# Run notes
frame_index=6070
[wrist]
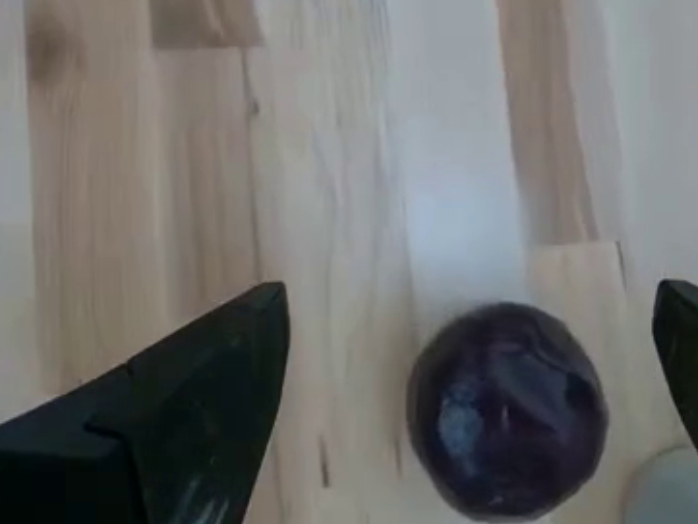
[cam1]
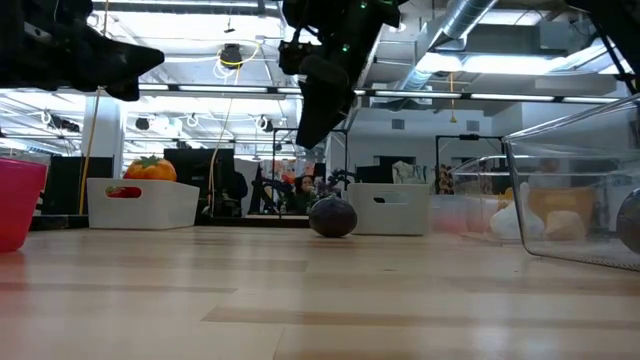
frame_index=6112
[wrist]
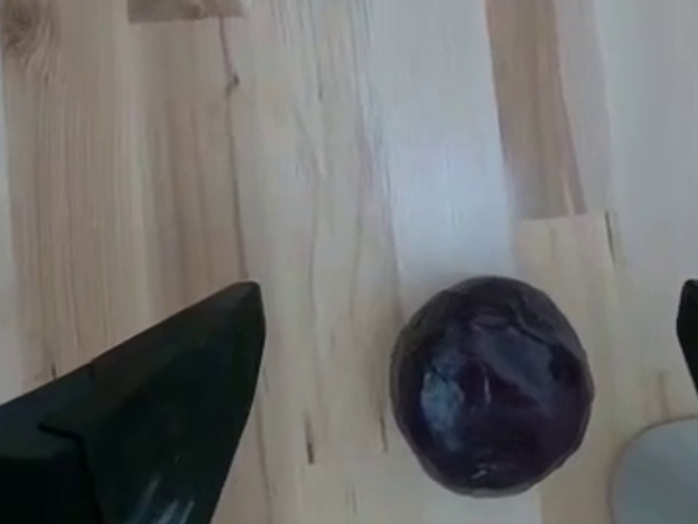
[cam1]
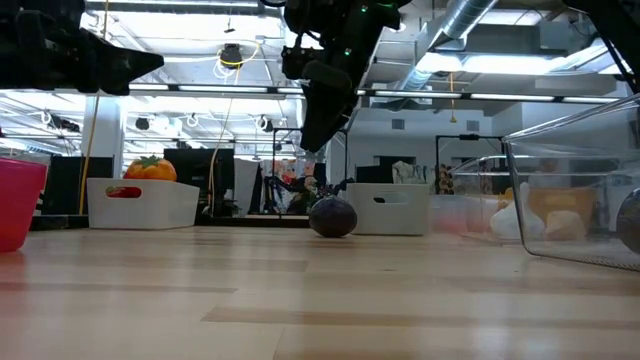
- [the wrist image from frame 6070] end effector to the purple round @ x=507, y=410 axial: 5 centimeters
